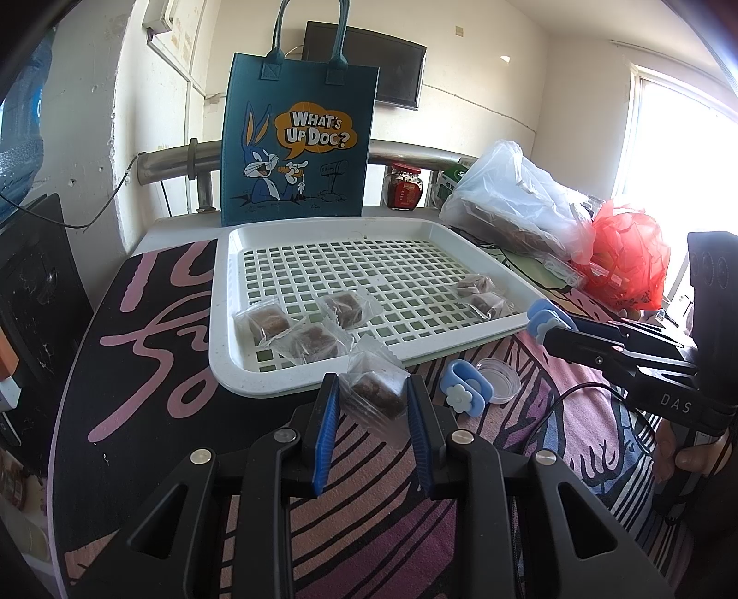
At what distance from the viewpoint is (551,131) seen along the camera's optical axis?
5.768 feet

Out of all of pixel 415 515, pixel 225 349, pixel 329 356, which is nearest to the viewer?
pixel 415 515

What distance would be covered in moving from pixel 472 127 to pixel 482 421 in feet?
7.212

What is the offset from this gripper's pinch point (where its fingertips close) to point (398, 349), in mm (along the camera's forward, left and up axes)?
(43, -18, 10)

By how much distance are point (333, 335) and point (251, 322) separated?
0.061m

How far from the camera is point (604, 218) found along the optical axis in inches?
14.89

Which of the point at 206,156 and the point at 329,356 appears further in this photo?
the point at 206,156

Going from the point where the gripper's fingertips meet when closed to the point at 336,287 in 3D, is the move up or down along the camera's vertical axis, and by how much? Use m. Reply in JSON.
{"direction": "up", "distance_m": 0.056}

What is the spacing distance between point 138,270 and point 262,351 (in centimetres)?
23.9

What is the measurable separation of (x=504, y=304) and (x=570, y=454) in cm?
15.4

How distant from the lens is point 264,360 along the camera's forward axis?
0.608 feet

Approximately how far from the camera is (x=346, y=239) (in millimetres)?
370

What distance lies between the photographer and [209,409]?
0.154 metres

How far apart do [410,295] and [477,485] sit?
231 mm

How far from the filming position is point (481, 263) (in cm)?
34.2

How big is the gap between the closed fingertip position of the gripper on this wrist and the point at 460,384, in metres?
0.081

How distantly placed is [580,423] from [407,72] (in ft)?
6.069

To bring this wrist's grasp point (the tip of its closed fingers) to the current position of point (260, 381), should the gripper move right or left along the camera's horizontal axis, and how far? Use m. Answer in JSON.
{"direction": "left", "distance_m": 0.059}

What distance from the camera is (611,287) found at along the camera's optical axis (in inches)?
14.17

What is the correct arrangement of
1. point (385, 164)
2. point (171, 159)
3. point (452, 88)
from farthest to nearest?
1. point (452, 88)
2. point (385, 164)
3. point (171, 159)

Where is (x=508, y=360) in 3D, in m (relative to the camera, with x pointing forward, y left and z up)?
(0.234, -0.126, -0.046)

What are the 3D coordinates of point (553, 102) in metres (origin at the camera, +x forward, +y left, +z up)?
(1.617, -1.633, 1.856)

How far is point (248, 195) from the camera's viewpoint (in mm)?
411

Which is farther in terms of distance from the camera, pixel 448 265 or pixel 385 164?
pixel 385 164

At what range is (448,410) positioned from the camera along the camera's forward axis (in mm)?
94

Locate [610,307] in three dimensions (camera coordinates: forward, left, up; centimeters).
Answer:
(35.6, -41.1, 0.3)

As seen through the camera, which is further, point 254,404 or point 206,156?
point 206,156
